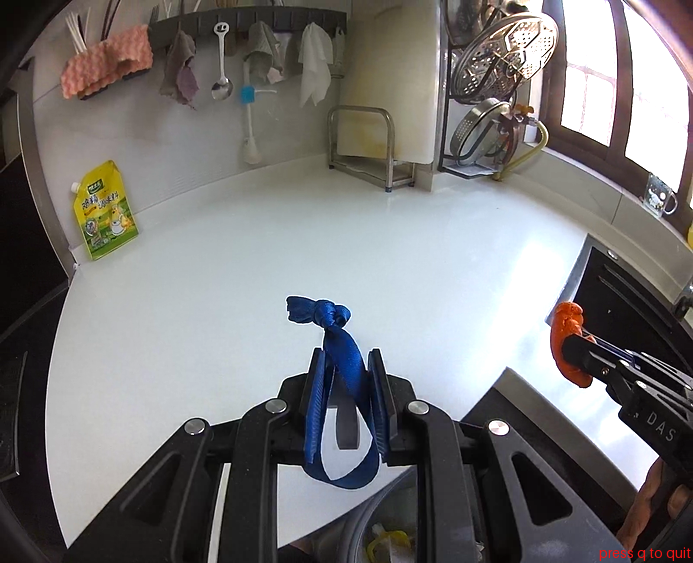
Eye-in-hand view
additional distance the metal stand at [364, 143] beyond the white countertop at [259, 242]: 13.6 centimeters
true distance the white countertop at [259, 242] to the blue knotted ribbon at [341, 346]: 29.0 centimeters
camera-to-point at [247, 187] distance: 53.7 centimeters
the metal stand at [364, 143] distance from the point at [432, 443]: 56.6 centimeters
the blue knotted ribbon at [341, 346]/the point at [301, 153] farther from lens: The point at [301, 153]
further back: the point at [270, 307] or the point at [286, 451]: The point at [270, 307]
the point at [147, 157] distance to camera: 36.7 centimeters
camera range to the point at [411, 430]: 7.3 centimeters
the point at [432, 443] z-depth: 6.3 centimeters
